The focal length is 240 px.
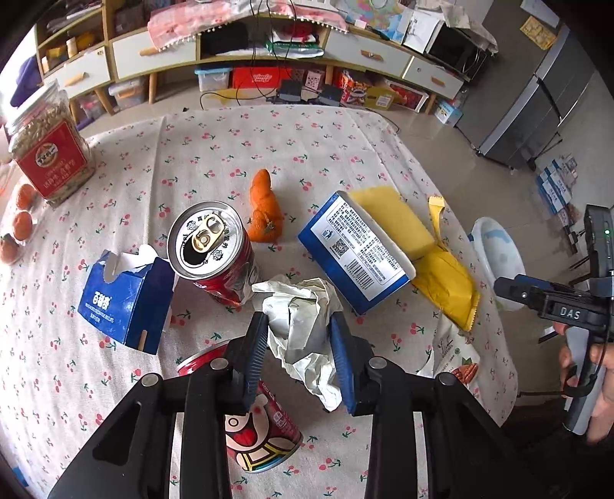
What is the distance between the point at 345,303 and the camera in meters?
0.21

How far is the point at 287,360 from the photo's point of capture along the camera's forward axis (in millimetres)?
108

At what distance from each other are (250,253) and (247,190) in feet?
0.42

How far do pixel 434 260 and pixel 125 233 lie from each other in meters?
0.32

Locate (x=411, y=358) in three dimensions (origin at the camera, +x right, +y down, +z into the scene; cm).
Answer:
(10.8, 9.6, 19.5)

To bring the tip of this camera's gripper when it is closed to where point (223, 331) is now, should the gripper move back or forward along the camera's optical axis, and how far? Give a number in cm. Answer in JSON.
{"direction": "forward", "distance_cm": 4.7}

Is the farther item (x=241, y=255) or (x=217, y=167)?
(x=217, y=167)

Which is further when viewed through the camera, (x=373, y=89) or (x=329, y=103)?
(x=373, y=89)

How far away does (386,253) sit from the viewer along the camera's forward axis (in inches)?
6.73

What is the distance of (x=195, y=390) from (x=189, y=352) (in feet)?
0.40

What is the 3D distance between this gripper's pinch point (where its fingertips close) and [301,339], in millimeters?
25

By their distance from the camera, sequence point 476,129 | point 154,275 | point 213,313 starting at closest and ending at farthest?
point 154,275 < point 213,313 < point 476,129

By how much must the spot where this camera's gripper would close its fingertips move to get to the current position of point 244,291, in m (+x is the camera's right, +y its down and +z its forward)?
(-0.035, -0.014, 0.016)

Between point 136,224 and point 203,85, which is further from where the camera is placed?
point 203,85

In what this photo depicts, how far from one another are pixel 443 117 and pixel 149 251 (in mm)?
1847

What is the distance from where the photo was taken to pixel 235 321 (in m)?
0.18

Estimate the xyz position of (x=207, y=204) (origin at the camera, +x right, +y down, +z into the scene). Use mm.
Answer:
(-55, -33, 130)

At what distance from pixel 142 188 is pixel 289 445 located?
273 mm

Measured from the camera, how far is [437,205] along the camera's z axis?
244 mm

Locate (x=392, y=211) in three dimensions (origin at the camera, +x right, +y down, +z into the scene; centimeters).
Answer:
(9.1, -4.7, 21.6)

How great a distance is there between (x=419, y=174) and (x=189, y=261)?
0.36m

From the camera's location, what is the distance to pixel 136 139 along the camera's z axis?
237mm

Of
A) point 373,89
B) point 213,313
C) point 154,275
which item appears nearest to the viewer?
point 154,275

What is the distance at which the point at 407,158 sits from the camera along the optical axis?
34.1 centimetres

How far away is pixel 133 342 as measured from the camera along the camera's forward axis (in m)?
0.12

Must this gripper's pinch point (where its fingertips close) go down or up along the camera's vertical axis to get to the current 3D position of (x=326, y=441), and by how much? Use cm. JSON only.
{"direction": "down", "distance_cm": 11.6}

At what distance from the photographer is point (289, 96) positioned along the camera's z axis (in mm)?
733
